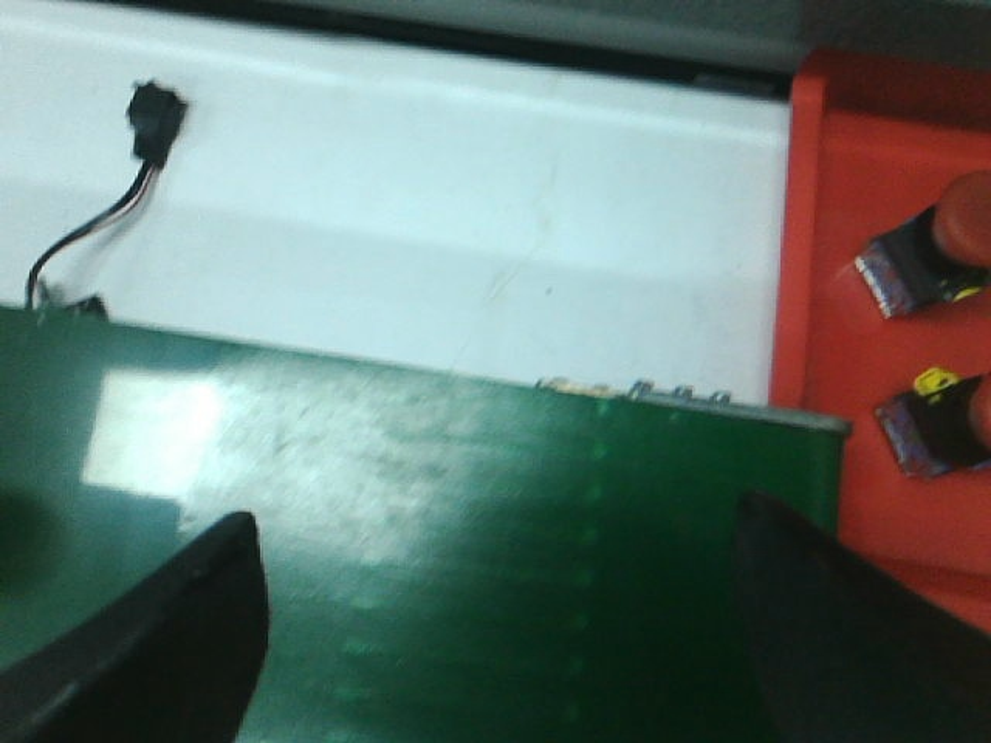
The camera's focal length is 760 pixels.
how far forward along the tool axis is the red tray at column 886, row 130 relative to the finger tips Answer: Roughly 28.5 cm ahead of the tips.
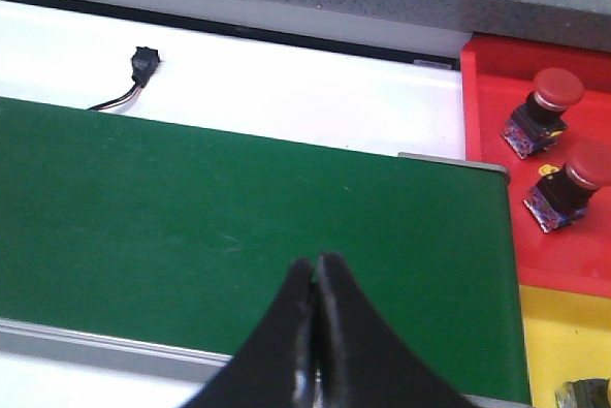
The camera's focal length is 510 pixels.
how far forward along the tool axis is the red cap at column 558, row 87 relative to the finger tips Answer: Roughly 28.9 cm ahead of the tips.
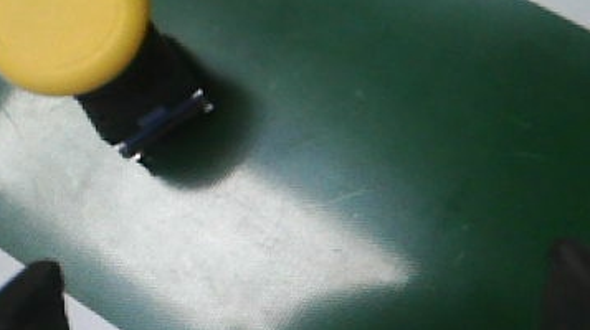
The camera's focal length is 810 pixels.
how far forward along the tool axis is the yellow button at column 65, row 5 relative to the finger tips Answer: Roughly 7.1 cm ahead of the tips.
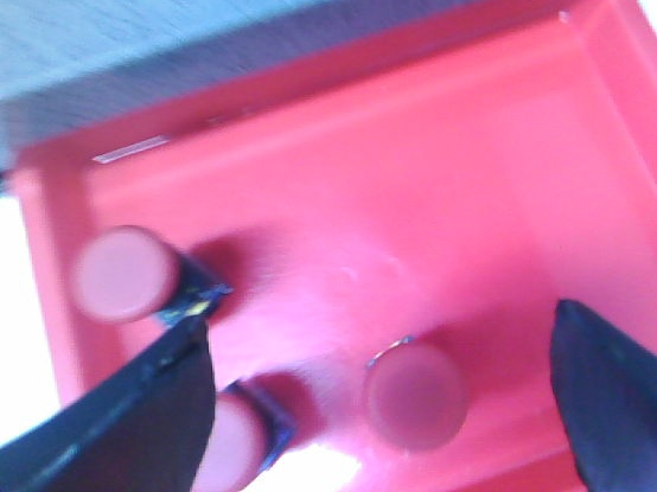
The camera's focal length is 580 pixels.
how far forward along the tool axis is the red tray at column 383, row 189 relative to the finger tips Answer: Roughly 19.8 cm ahead of the tips.
